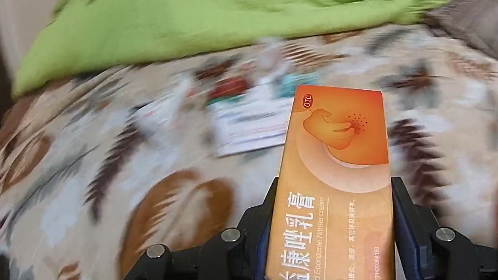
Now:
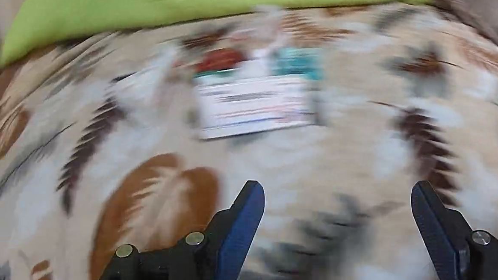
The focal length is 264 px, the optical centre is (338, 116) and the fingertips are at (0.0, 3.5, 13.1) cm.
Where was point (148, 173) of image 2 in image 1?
[170, 185]
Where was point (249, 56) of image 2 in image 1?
[255, 83]
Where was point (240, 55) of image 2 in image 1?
[247, 83]
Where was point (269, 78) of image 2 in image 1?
[275, 101]
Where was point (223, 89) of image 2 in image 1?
[234, 111]
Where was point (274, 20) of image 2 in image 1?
[275, 50]
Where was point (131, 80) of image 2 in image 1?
[151, 107]
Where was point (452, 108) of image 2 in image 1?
[441, 116]
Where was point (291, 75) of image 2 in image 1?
[293, 98]
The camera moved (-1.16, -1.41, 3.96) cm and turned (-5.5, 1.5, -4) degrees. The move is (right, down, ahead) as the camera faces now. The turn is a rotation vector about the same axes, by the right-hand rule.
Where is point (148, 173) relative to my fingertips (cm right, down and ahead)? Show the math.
In image 1: (170, 185)
Lens distortion: noticeable, but triangulation still works here
Corrected for the turn = (170, 185) rotated by (5.5, -1.5, 4) degrees = (160, 147)
Disparity in y = 147 - 173 = -26 px
Pixels from centre = 147 - 116 = 31 px
Depth = (focal length * move down - pixels from centre * move ahead) / disparity = (264 * (-1.41) - 31 * 3.96) / (-26) = (-372.24 - 122.76) / (-26) = -495 / (-26) = 19.0 cm
Right of the camera ~ -17.4 cm
Down from the camera ~ 5.2 cm
Offset = (right, down, depth) - fingertips = (-17.4, 5.2, 19.0) - (0.0, 3.5, 13.1) = (-17.4, 1.7, 5.9) cm
Between the fingers? no
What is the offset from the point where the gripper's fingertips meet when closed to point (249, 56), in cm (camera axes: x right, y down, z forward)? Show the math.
In image 1: (255, 83)
Lens distortion: small
Corrected for the turn = (255, 83) rotated by (5.5, -1.5, 4) degrees = (249, 50)
Disparity in y = 50 - 56 = -6 px, too small to triangulate
Depth by eye ~ 33.3 cm
Right of the camera ~ -12.0 cm
Down from the camera ~ -8.1 cm
Offset = (right, down, depth) - fingertips = (-12.0, -8.1, 33.3) - (0.0, 3.5, 13.1) = (-12.0, -11.6, 20.2) cm
Between the fingers? no
